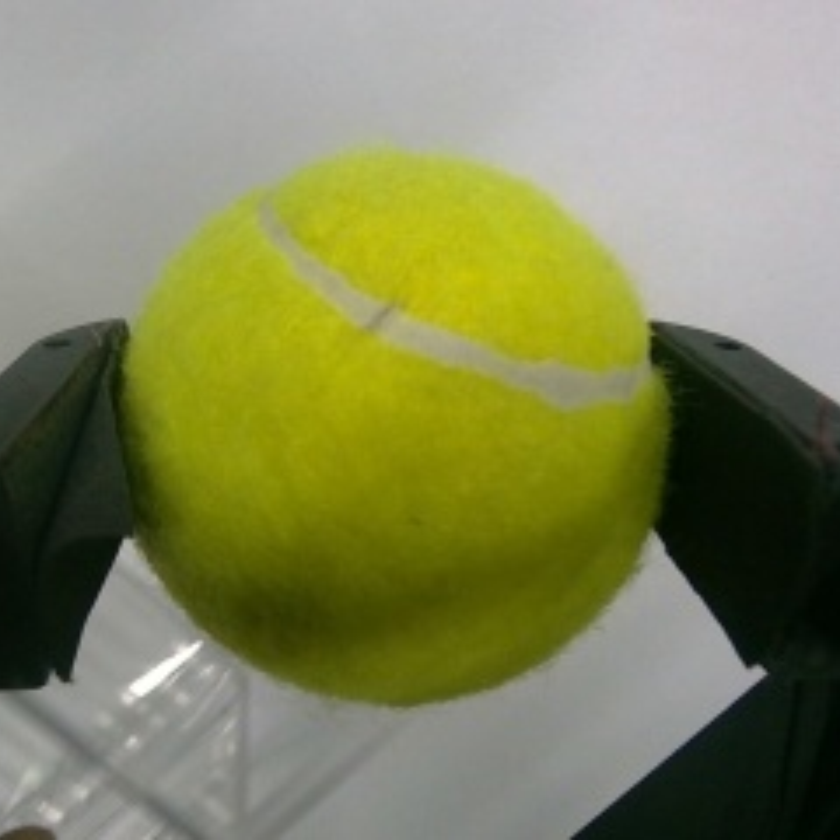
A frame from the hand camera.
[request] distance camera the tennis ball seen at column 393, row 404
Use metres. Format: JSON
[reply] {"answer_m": 0.075}
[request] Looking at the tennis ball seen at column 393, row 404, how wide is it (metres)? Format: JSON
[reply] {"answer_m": 0.065}
